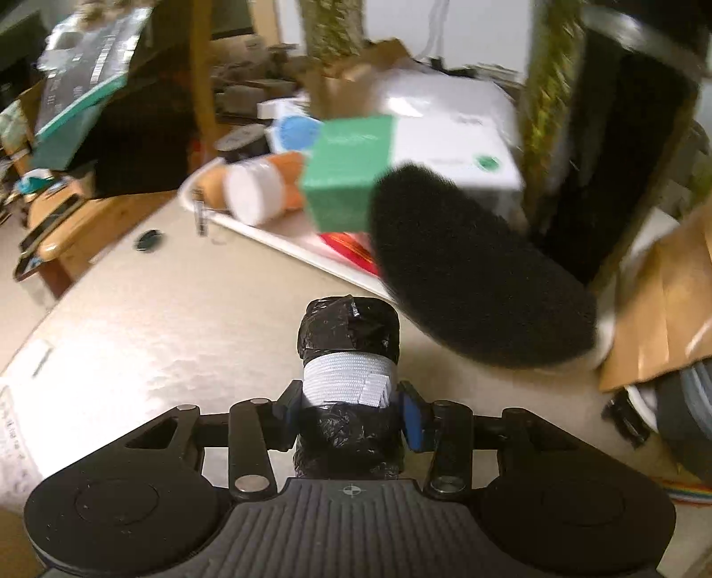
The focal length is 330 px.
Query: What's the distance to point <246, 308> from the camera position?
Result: 0.233 meters
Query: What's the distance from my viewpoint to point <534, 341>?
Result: 0.139 meters
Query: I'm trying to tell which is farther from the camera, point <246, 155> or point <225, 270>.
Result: point <246, 155>
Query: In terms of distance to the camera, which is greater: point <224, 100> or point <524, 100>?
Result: point <224, 100>
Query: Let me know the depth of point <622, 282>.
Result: 0.202 meters
